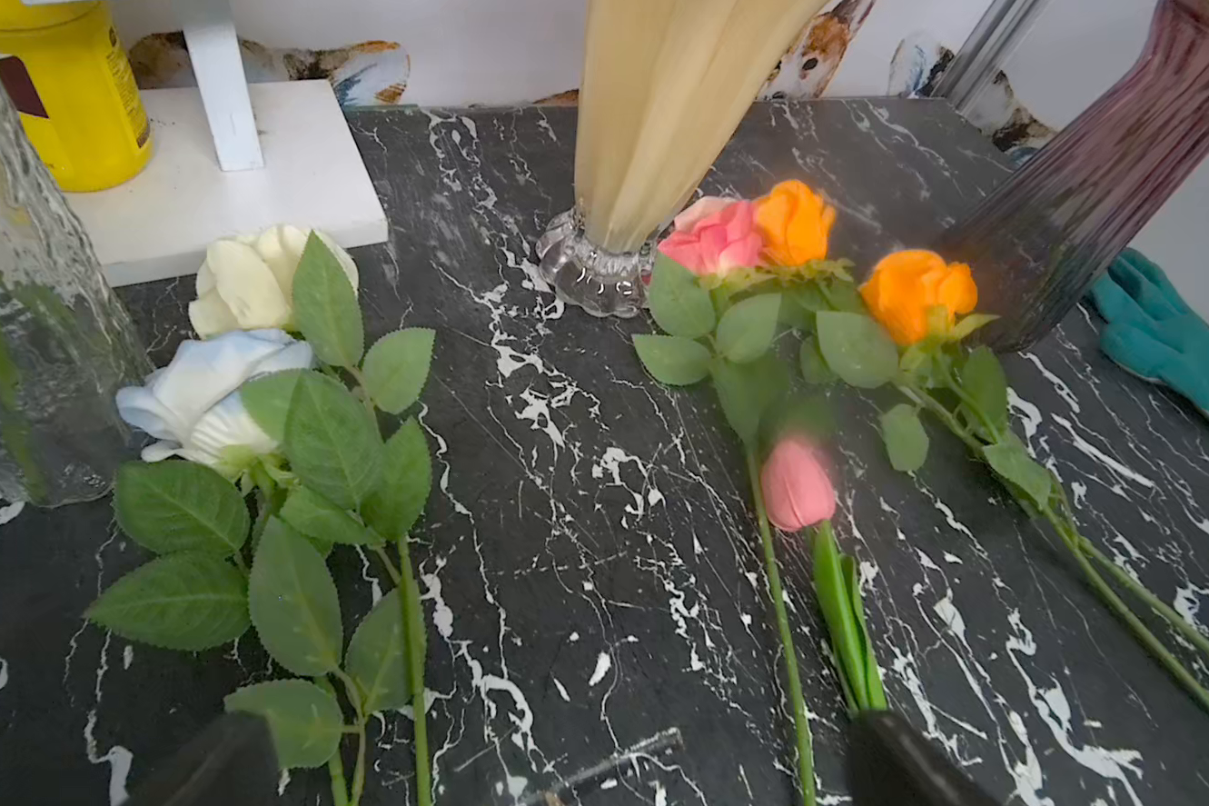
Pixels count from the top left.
Prompt: the pink tulip at (798,486) broader than 1 cm
Response: Yes

Prompt: Tell me how far it is between the dark purple vase at (1129,150) and the pink tulip at (798,486). Measure in cm.
Response: Around 28.3 cm, point to point.

Prompt: Can you tell how far the pink tulip at (798,486) is from the camera in cm?
Response: That's 31.8 cm.

Prompt: What's the distance from my viewpoint to the teal glove at (1185,358) in cm?
Response: Roughly 47.3 cm from the viewpoint.

